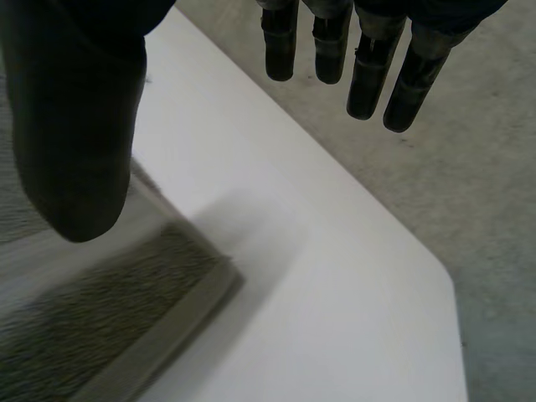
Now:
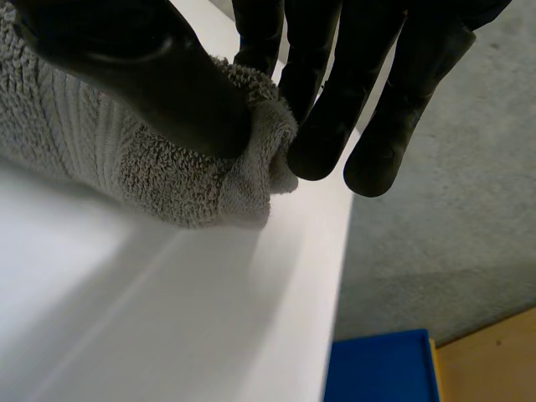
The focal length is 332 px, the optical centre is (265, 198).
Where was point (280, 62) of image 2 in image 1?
[369, 194]
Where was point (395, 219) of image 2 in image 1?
[481, 367]
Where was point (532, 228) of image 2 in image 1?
out of view
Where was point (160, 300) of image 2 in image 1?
out of view
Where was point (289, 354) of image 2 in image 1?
out of view
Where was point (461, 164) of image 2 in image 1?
out of view
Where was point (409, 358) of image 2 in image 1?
out of view
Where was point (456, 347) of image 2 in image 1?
out of view
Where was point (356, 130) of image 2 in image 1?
[446, 272]
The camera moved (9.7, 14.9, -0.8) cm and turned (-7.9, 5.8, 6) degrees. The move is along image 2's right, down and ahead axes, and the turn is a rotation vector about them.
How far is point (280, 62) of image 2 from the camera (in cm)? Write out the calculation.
In image 1: (369, 194)
Lens distortion: small
Corrected for the turn = (369, 194) rotated by (7.9, -5.8, -6) degrees = (331, 140)
Shift in y = 140 - 62 = 78 px
Pixels from centre = 140 - 198 = -58 px
Depth = (focal length · move down - pixels from centre · move ahead) / shift = (332 · 14.9 - (-58) · (-0.8)) / 78 = (4946.8 - 46.4) / 78 = 4900.4 / 78 = 62.8 cm
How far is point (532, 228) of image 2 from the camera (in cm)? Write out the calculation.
In image 1: out of view, so can't triangulate
Depth by eye ≈ 65.1 cm
